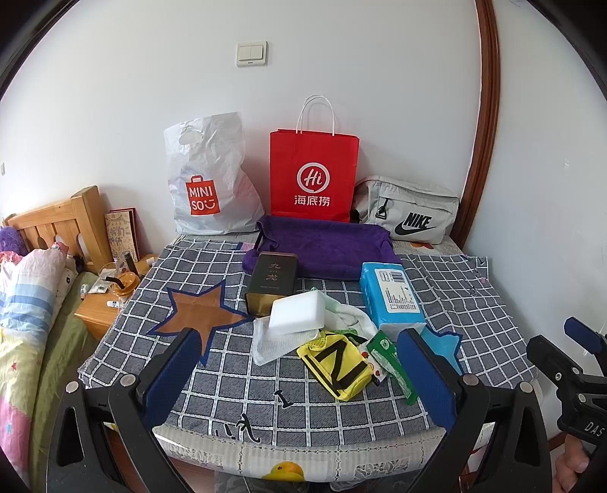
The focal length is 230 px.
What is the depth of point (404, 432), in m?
0.237
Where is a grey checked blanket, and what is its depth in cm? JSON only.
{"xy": [272, 403], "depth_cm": 28.0}
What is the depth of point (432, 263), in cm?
58.6
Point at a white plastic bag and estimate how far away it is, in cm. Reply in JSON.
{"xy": [216, 199], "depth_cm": 52.9}
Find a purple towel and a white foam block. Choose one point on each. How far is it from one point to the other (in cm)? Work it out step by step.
Purple towel: pixel (329, 248), depth ≈ 59.3 cm
White foam block: pixel (300, 312), depth ≈ 32.5 cm
Offset across the image ≈ 13.0 cm
Depth offset = 59.3 − 32.5 = 26.8 cm
Distance = √(offset across the image² + depth offset²) = √(13.0² + 26.8²) = 29.8 cm
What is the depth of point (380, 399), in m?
0.290
